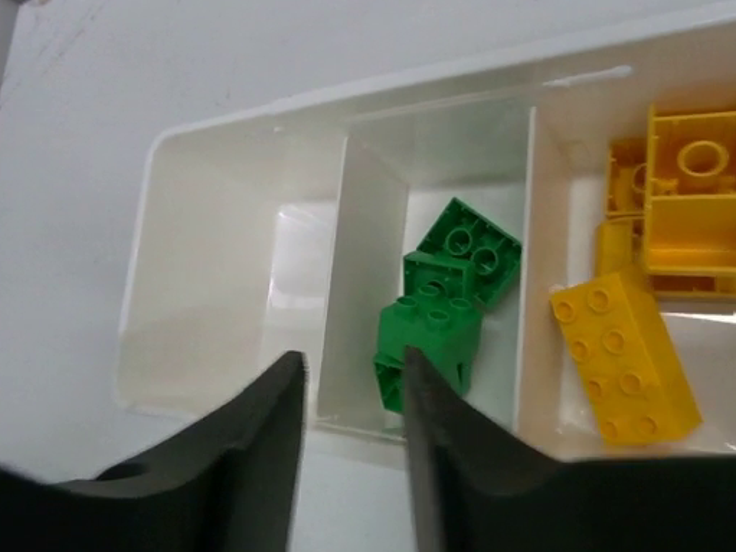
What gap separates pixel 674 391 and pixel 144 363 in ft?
0.782

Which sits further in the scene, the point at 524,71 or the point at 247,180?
the point at 247,180

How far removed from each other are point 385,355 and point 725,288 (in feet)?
0.430

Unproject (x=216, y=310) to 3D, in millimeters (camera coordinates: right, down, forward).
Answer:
(-86, 20, 324)

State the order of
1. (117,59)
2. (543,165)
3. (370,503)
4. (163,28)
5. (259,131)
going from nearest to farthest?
(543,165) → (259,131) → (370,503) → (163,28) → (117,59)

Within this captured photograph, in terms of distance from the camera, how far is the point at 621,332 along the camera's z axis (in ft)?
0.660

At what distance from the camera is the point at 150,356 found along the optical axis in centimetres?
28.9

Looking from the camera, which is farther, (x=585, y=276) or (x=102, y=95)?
(x=102, y=95)

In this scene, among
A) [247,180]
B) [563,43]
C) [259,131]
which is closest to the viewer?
[563,43]

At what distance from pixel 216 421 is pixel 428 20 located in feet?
0.978

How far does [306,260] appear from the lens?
344 millimetres

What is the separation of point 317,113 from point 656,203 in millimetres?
139

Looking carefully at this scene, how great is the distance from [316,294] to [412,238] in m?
0.070

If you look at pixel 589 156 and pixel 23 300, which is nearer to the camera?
pixel 589 156

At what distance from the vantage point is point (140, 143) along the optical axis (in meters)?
0.465

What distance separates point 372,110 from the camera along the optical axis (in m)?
0.236

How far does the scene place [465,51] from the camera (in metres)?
0.314

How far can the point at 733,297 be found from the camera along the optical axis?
0.665ft

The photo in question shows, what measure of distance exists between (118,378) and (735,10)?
0.283m

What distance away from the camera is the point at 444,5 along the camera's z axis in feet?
1.077

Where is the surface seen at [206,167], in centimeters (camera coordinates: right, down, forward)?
(-8.9, -5.9, 31.5)

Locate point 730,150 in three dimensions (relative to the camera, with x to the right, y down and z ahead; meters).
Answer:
(0.115, -0.040, 0.179)

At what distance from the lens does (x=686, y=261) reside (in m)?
0.187
